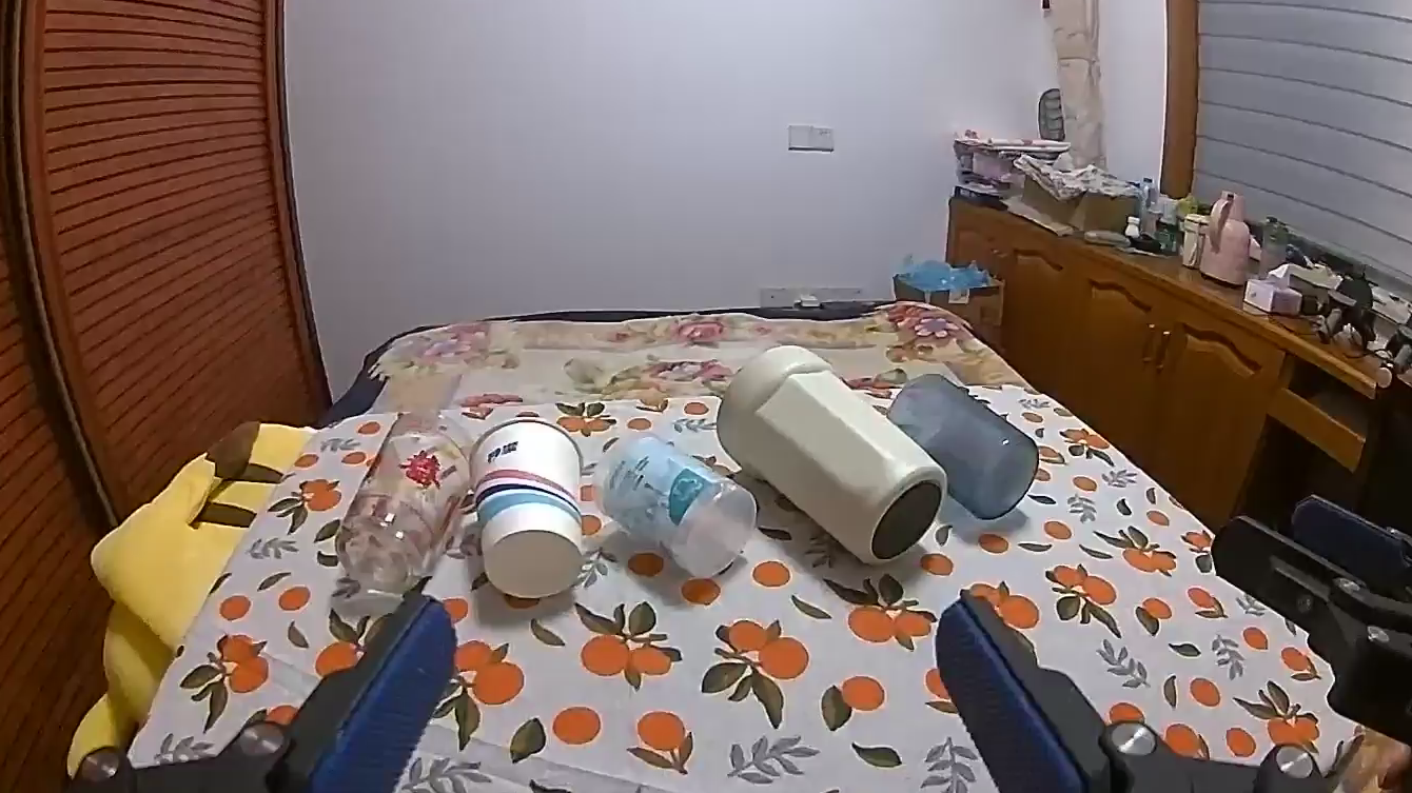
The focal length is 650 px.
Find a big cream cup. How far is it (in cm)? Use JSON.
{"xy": [837, 453], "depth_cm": 34.9}
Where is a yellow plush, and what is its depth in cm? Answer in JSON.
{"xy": [176, 527], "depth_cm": 44.5}
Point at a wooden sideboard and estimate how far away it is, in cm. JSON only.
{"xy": [1179, 326], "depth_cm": 126.4}
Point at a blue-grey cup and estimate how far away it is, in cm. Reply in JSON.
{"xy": [968, 442], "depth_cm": 39.4}
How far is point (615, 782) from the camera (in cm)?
23.1
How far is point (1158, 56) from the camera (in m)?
1.473
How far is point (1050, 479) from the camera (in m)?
0.443
